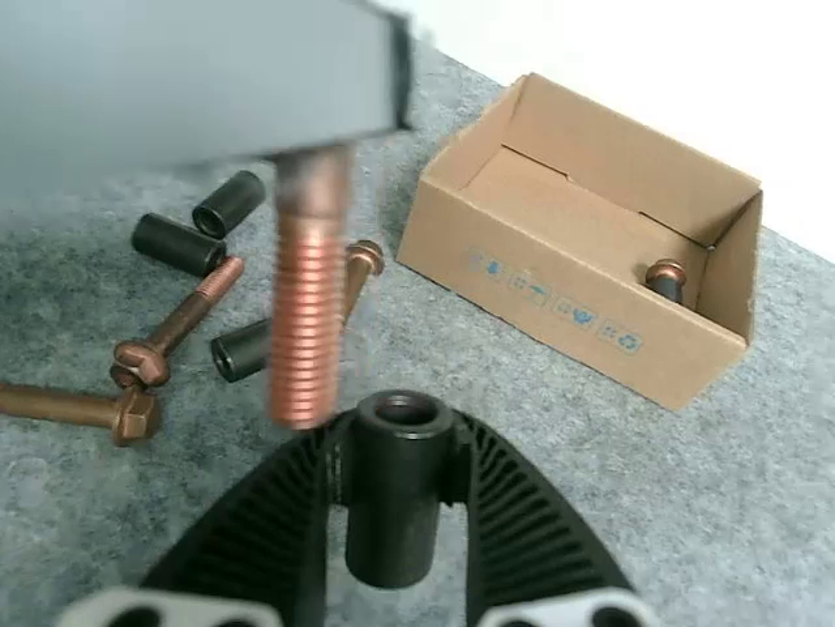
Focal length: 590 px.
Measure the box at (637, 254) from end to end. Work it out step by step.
Real span: about 15.7 cm
Opposite edges: (442, 152), (752, 314)
Span in pixels = sqrt((752 - 442)^2 + (314 - 152)^2) = 350 px
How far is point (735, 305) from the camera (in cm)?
28.0
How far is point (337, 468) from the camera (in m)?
0.109
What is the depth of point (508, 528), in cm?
9.3
